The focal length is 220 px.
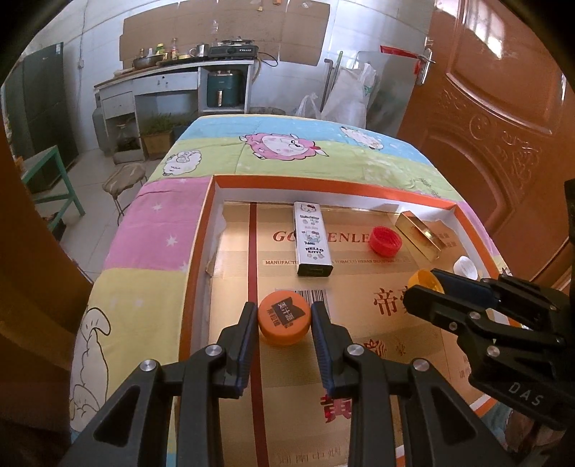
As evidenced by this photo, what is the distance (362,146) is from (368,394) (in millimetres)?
412

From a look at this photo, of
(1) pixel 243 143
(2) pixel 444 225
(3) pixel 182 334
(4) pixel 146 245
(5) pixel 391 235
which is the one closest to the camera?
(3) pixel 182 334

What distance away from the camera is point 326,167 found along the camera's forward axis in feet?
0.936

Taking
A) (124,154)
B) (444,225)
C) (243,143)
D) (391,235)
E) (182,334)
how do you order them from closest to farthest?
(182,334) < (391,235) < (444,225) < (243,143) < (124,154)

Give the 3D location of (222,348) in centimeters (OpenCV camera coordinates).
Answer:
(-2.5, 3.9, 7.9)

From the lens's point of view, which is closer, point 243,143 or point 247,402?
point 247,402

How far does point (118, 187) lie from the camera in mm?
787

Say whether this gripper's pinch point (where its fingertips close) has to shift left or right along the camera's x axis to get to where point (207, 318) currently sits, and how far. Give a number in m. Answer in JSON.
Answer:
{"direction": "left", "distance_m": 0.051}

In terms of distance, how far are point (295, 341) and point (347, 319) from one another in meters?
0.047

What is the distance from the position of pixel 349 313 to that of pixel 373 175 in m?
0.227

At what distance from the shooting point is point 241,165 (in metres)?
0.260

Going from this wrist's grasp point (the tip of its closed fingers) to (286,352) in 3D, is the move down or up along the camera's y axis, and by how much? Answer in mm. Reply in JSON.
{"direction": "down", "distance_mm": 28}

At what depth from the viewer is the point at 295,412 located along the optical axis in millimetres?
104

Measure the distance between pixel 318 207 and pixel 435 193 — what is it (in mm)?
257

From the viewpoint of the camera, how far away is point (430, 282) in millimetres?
130

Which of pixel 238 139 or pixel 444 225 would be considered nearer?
pixel 444 225

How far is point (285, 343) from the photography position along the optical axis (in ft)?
0.375

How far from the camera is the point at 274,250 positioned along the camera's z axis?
175 millimetres

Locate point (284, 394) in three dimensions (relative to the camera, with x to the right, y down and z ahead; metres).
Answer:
(-0.001, 0.084, 0.110)

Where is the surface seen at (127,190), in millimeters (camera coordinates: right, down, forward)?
(-1043, -398, 1142)

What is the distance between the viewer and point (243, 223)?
19.3 cm

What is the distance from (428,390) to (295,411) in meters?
0.083

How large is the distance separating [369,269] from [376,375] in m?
0.120

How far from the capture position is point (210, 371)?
0.224 ft

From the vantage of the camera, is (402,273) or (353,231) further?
(353,231)

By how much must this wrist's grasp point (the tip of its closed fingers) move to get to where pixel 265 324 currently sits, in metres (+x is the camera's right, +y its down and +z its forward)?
(-0.011, 0.004, -0.019)

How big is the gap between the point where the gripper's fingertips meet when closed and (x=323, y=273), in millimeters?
44
